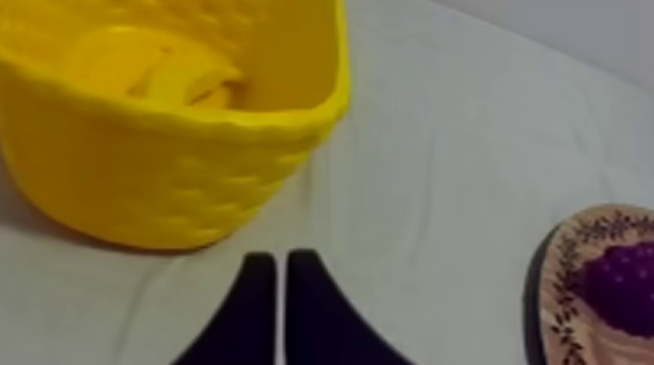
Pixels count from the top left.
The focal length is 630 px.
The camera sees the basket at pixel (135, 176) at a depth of 27.7 cm.
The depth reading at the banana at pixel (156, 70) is 42.4 cm.
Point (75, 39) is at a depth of 41.1 cm.
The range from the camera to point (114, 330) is 29.8 cm.
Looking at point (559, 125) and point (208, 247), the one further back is point (559, 125).
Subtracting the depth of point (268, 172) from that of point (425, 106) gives 23.6 cm.
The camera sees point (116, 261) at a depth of 32.8 cm.
